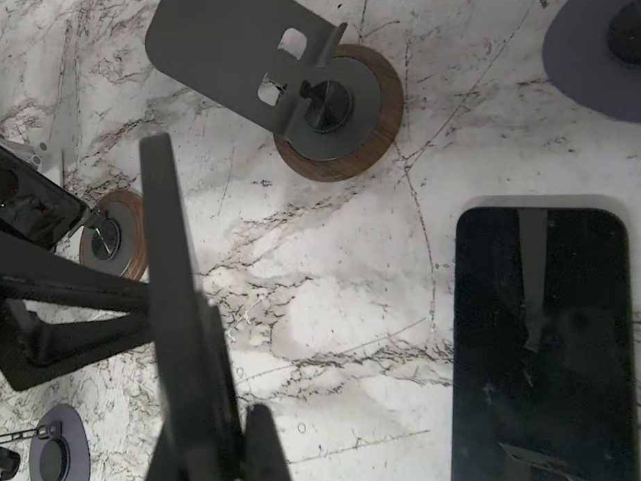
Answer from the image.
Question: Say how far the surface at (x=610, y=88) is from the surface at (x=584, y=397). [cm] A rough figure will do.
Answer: It's about 14 cm.

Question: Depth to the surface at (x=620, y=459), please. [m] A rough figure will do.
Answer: That's 0.25 m.

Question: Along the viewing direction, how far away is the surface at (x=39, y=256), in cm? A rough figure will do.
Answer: Its depth is about 13 cm.

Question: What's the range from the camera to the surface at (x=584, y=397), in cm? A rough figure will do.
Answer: About 25 cm from the camera.

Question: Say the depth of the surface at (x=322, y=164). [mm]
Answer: About 320 mm.

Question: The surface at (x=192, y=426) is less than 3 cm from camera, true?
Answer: nope

